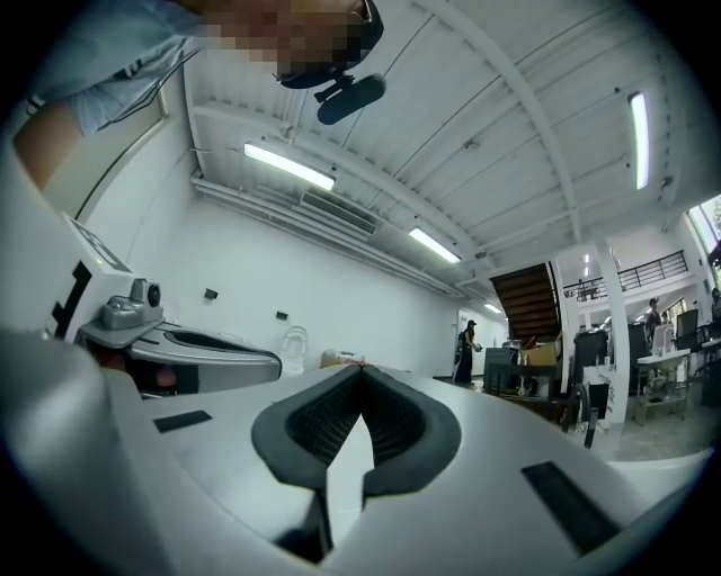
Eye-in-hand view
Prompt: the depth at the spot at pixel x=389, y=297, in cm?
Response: 363 centimeters

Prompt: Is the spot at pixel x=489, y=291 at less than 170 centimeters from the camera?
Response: Nope

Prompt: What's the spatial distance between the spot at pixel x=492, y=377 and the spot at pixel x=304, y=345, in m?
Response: 3.18 meters

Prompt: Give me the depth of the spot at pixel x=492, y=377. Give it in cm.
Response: 228 centimeters

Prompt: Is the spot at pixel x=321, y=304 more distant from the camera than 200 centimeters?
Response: Yep

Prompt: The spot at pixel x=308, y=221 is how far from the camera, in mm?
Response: 2649 millimeters

